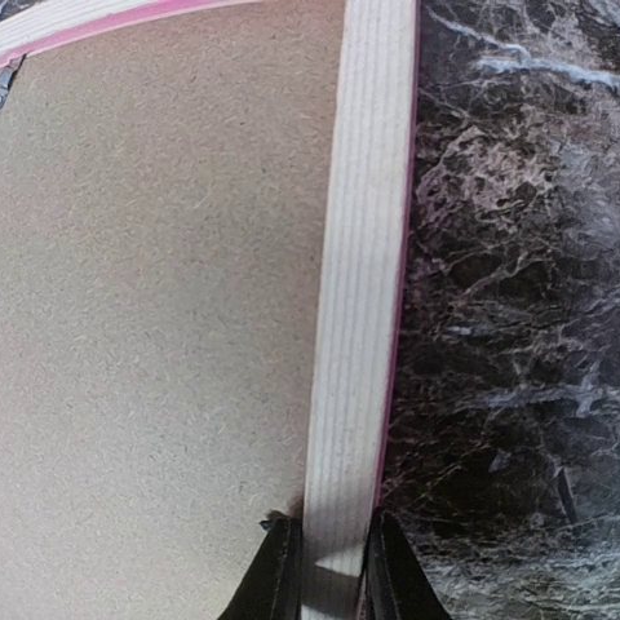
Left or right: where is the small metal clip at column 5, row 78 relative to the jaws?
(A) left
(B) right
A
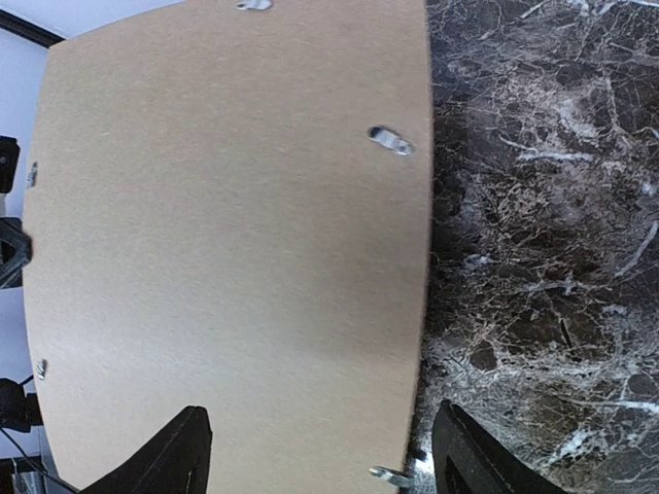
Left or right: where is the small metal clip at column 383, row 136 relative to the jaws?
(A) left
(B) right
B
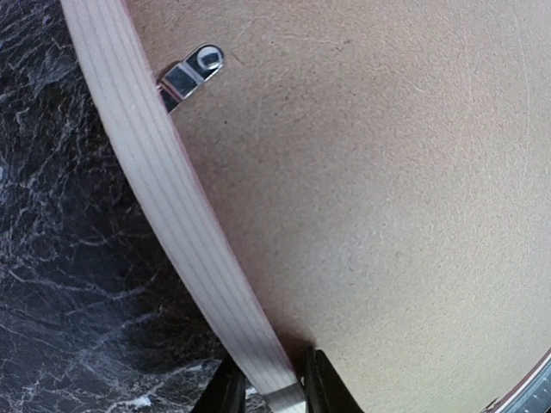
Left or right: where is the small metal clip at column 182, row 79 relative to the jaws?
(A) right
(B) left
B
